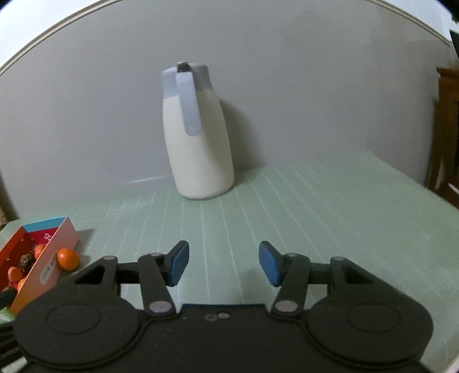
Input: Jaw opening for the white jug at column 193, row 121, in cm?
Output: Around 11.9 centimetres across.
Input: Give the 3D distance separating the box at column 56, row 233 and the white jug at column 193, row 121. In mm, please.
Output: Estimated: 306 millimetres.
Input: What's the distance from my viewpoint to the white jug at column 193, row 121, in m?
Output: Close to 0.315 metres.
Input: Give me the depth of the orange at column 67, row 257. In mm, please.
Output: That's 264 millimetres.
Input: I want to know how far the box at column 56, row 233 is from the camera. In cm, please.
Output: Somewhere near 28.3 centimetres.
